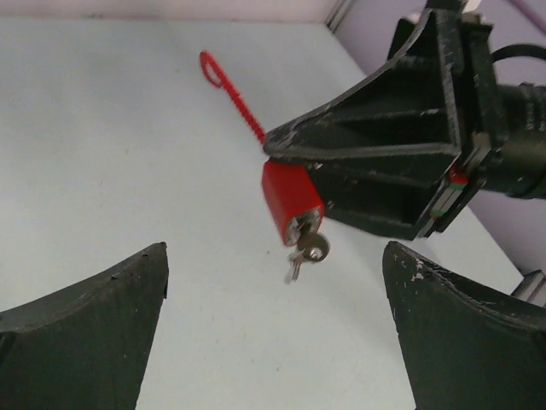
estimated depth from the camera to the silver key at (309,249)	6.2 inches
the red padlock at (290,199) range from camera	6.0 inches
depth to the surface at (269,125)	23.8 inches
